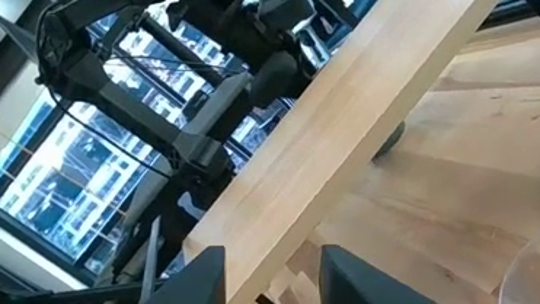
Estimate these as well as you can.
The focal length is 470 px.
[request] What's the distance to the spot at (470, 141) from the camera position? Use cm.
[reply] Somewhere near 46.0 cm.
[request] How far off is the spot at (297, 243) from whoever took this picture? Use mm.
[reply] Estimated at 259 mm.
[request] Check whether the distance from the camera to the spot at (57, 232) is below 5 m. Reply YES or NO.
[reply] YES.
